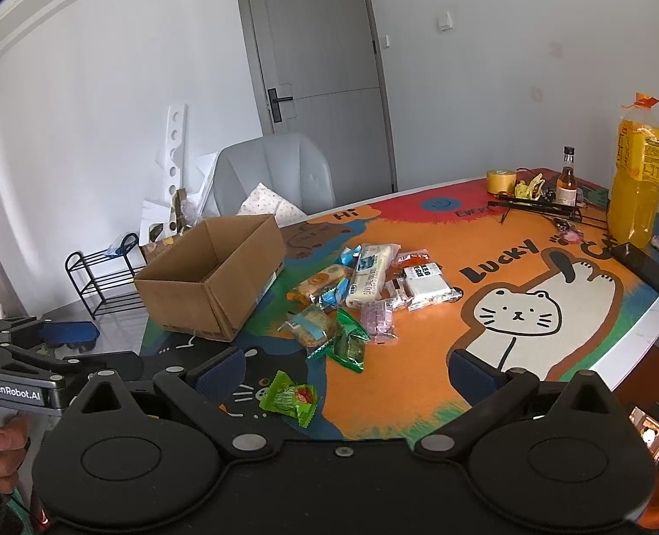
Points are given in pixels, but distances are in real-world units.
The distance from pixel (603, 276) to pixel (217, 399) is 0.540 meters.
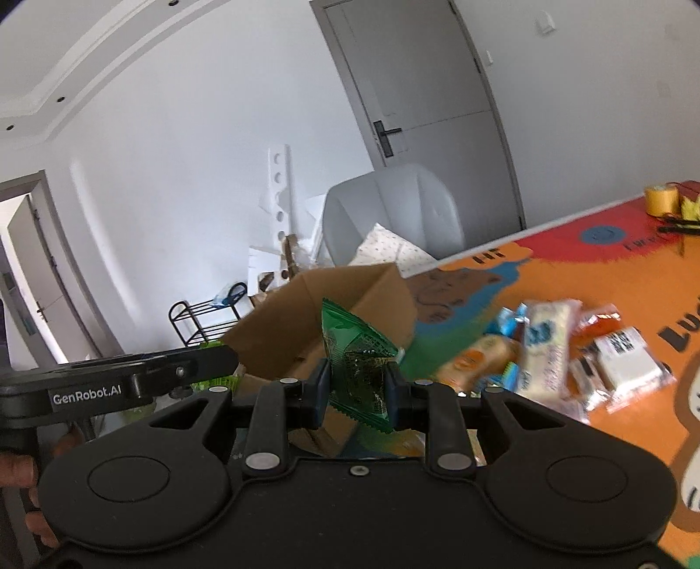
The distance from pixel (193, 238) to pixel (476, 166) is 1.935 meters.
